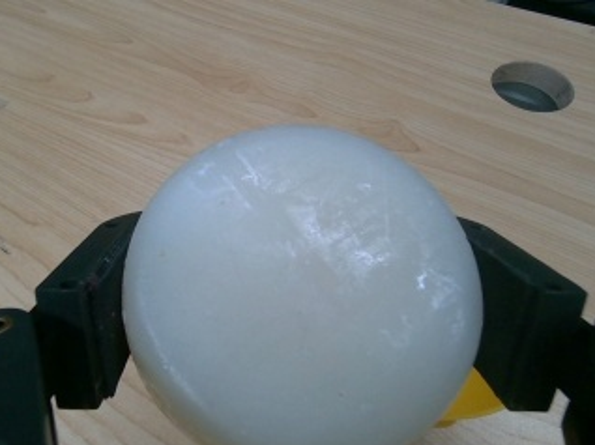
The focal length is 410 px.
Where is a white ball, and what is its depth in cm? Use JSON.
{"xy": [302, 292], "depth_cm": 6.6}
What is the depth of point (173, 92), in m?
0.28
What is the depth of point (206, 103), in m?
0.28
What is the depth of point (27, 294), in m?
0.21
